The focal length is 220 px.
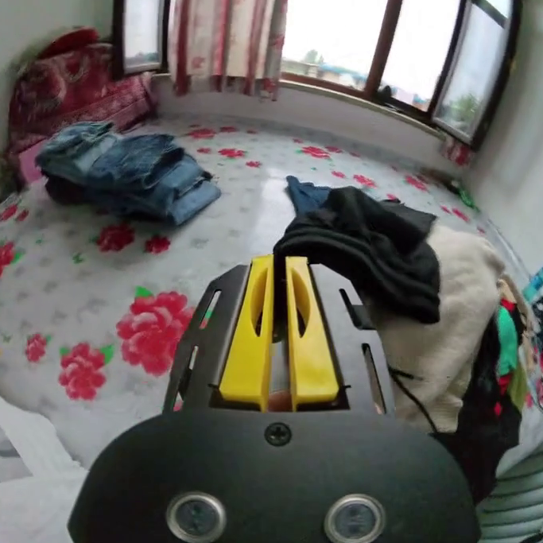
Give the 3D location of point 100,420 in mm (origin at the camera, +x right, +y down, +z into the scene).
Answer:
(-342, 306, 310)

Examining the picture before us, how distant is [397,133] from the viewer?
54.29 inches

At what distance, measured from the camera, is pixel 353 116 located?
4.483 ft

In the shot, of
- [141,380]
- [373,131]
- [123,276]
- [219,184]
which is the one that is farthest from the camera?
[373,131]

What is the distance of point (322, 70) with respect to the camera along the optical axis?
1331 mm

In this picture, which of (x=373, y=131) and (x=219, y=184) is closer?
(x=219, y=184)

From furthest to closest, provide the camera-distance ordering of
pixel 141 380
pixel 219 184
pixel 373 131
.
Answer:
pixel 373 131 → pixel 219 184 → pixel 141 380

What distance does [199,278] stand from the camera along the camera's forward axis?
0.57 meters

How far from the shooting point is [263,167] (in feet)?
3.42

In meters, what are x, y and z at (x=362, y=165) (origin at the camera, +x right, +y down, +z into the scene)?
(0.609, -0.694, 1.302)

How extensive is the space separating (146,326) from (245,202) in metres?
0.56

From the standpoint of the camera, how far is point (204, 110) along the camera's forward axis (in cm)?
146.2

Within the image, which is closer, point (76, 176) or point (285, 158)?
point (76, 176)

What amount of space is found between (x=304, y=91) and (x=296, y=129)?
31.1 centimetres

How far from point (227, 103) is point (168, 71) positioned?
0.66 metres

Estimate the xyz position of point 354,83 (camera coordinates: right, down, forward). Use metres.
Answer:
(0.695, -1.549, 1.365)

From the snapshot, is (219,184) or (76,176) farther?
(219,184)

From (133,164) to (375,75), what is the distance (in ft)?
6.42

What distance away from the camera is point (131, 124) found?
1276mm

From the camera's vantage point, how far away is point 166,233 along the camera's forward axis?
657 mm

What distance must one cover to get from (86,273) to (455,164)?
2.50 meters

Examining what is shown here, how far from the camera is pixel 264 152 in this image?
117.5 centimetres

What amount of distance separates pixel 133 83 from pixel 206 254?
1.71 meters
